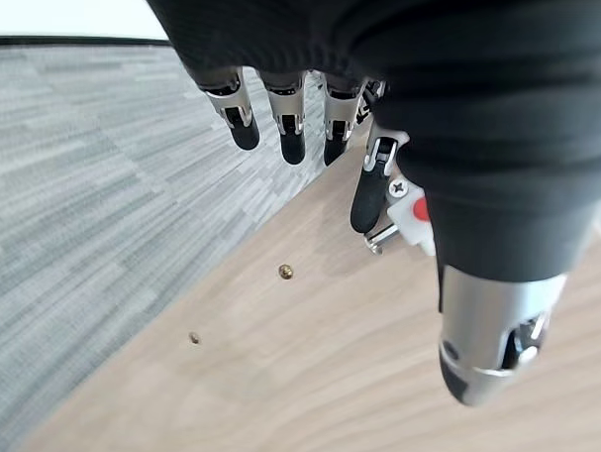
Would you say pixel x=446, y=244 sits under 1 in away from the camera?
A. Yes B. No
B.
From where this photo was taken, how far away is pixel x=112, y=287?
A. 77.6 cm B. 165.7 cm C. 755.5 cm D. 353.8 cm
A.
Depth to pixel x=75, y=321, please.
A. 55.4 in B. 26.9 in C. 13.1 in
B.
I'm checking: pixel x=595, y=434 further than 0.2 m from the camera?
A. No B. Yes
A.
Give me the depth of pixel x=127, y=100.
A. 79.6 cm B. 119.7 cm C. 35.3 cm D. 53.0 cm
B.
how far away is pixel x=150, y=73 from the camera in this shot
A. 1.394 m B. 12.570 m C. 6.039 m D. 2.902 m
A.
